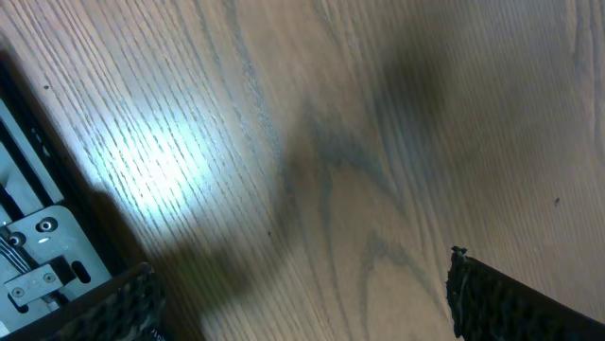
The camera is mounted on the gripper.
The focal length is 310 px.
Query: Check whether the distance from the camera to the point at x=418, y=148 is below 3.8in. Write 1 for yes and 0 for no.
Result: 0
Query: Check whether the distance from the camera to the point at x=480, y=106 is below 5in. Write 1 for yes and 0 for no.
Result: 0
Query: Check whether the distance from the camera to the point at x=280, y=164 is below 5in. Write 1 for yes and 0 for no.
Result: 0
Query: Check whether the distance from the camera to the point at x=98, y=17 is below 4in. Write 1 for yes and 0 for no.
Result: 0
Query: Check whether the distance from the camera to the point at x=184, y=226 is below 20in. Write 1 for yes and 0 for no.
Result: 1
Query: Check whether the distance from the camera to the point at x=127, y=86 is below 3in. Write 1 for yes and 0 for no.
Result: 0
